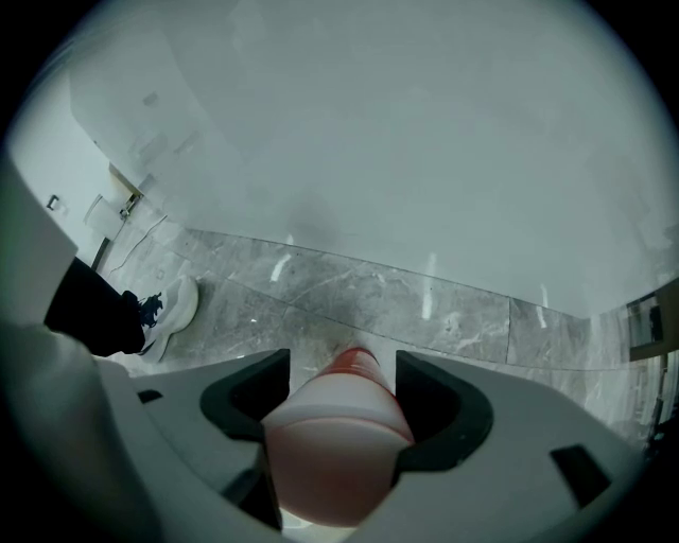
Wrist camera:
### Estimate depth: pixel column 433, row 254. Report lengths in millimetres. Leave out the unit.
207

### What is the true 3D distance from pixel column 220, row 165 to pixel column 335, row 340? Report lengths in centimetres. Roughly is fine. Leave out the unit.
30

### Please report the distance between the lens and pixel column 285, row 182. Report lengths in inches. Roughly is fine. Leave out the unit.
7

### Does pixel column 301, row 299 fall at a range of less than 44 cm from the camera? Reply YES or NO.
YES

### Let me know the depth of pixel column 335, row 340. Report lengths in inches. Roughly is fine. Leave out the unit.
10

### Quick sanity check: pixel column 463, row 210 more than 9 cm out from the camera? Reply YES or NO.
YES

